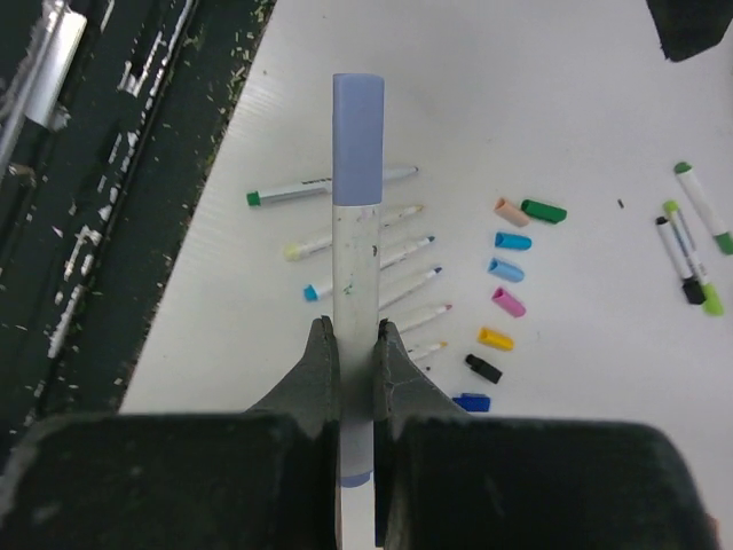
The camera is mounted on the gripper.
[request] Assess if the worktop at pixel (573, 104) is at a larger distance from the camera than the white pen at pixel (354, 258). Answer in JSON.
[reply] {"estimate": true}
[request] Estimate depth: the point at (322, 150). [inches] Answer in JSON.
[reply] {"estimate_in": 13}
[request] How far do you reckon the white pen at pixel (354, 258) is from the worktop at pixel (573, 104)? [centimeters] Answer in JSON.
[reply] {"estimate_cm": 36}
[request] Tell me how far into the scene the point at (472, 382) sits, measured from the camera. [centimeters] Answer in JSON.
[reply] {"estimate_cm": 38}
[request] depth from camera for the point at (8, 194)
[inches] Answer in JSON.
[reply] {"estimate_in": 10}
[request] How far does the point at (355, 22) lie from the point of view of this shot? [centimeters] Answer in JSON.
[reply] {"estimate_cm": 32}
